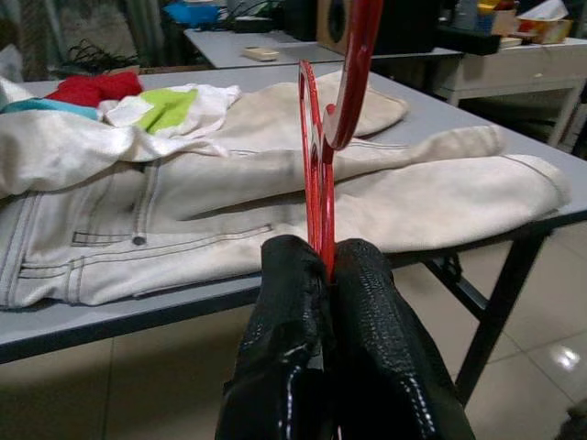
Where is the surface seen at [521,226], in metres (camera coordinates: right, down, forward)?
(0.200, 0.008, 0.326)

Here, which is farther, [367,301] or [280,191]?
[280,191]

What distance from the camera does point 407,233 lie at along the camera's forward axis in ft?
0.942

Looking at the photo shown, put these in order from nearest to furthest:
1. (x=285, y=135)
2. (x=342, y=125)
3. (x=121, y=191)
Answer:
(x=342, y=125)
(x=121, y=191)
(x=285, y=135)

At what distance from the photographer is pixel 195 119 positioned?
1.486 ft

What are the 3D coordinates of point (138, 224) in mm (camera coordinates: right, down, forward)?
(-118, 5, 282)

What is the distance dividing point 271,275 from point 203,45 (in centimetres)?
119.4

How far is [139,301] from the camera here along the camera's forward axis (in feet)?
0.779

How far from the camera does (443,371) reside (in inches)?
2.39

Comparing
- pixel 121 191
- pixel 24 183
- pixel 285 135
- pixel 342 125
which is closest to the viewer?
pixel 342 125

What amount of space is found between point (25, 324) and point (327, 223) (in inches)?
8.69

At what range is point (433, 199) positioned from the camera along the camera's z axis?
1.049 feet

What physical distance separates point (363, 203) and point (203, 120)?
0.821 feet

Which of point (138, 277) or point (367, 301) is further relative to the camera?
point (138, 277)

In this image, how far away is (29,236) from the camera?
0.763ft

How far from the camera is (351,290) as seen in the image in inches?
2.86

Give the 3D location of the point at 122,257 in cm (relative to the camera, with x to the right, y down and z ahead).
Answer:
(-11.6, 2.7, 25.2)

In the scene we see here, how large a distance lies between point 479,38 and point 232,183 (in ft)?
3.165

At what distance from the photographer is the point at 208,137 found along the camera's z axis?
1.415 ft

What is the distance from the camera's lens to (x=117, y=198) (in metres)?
0.272

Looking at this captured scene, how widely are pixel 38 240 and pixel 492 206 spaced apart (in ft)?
1.118

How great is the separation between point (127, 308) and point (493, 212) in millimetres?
289

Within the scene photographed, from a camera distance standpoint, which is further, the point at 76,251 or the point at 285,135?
the point at 285,135
